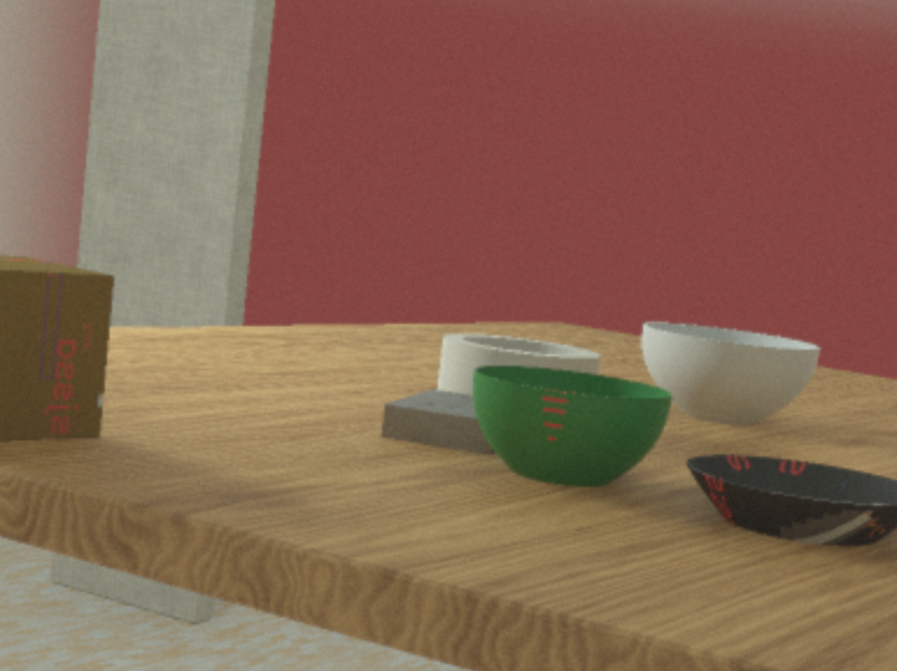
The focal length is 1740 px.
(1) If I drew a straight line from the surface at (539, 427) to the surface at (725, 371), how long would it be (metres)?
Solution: 0.344 meters
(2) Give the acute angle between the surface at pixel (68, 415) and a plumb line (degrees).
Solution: 0°
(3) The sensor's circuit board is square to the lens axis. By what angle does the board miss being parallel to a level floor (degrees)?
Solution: 85°
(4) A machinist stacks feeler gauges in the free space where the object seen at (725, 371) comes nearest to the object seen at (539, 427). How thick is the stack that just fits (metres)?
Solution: 0.238 meters
